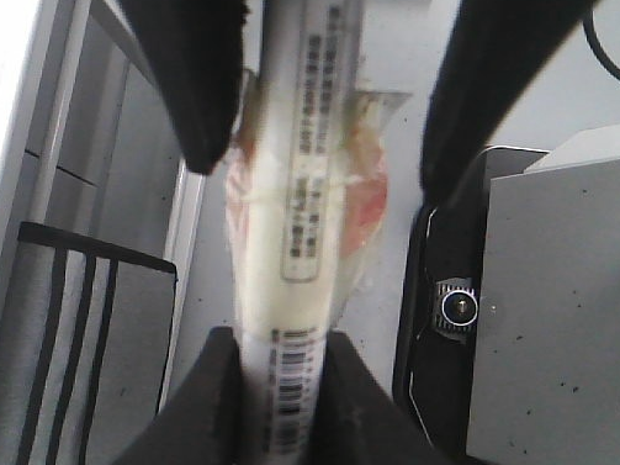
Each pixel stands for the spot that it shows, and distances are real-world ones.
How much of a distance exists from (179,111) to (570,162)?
27.14 inches

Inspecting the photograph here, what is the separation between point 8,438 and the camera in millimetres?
342

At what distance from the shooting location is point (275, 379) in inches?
3.95

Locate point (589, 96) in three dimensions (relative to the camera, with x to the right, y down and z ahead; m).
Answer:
(0.491, -0.239, 1.093)

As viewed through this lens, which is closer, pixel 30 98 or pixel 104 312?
pixel 30 98

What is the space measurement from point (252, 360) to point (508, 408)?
705mm

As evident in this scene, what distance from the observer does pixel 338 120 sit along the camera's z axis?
0.087m

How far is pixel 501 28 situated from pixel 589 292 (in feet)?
1.952

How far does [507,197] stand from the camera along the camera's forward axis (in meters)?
0.808

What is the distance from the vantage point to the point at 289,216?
0.091 metres

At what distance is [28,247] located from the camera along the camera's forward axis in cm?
34.7

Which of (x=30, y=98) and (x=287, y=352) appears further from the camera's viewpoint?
(x=30, y=98)

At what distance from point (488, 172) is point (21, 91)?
81.1cm

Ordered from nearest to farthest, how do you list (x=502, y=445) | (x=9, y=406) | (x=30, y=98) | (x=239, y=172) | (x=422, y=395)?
(x=239, y=172)
(x=30, y=98)
(x=9, y=406)
(x=502, y=445)
(x=422, y=395)

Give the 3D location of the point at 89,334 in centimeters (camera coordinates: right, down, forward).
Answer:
(-15.4, 7.1, 42.3)

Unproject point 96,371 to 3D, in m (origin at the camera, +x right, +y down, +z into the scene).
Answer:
(-0.155, 0.101, 0.442)

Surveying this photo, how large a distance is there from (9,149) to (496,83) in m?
0.226

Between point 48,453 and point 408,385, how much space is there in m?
0.629

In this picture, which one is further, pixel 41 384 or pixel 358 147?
pixel 41 384

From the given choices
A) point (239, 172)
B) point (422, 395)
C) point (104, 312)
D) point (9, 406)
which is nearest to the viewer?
point (239, 172)

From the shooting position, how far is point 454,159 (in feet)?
0.274

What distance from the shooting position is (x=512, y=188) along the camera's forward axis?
795mm

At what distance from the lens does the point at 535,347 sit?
0.688 meters
